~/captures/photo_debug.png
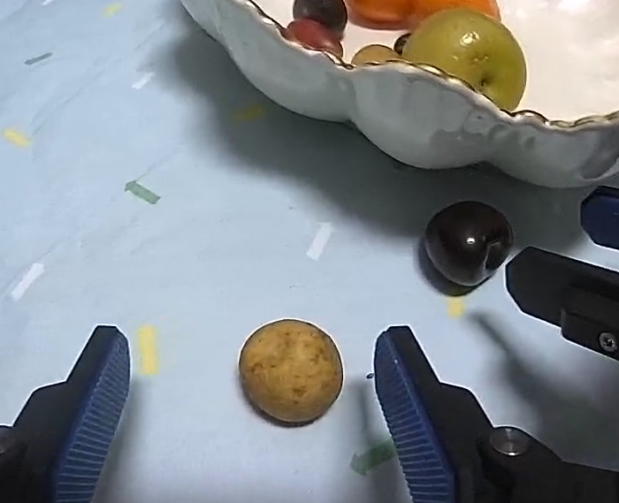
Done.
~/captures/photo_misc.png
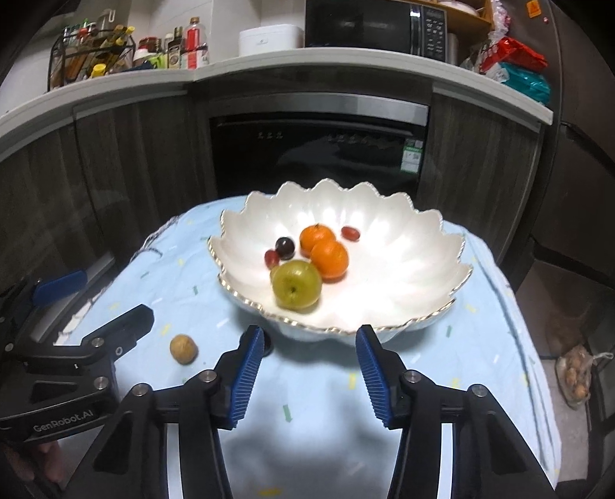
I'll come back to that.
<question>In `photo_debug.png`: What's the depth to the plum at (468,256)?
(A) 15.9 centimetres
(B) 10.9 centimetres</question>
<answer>(A)</answer>
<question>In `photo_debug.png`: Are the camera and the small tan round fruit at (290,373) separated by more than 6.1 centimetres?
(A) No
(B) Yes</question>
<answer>(B)</answer>
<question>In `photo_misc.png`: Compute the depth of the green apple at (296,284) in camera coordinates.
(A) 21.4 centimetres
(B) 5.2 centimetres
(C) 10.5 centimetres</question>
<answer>(A)</answer>
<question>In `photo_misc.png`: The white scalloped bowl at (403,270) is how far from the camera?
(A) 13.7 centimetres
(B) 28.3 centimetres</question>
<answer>(B)</answer>
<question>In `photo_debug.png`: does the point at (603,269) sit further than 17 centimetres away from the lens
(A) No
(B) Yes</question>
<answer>(A)</answer>
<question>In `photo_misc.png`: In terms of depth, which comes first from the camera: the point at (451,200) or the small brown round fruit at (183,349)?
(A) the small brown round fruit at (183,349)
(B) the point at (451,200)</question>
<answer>(A)</answer>
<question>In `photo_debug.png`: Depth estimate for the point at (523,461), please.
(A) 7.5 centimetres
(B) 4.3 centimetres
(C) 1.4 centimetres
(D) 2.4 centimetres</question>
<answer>(A)</answer>
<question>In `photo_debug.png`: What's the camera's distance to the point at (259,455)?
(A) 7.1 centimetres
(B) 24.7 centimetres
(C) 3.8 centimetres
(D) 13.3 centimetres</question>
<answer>(D)</answer>
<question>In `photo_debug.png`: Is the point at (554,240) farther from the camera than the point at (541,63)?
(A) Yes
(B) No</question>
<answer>(B)</answer>
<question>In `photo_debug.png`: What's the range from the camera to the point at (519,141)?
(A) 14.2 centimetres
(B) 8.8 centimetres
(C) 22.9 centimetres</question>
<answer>(A)</answer>
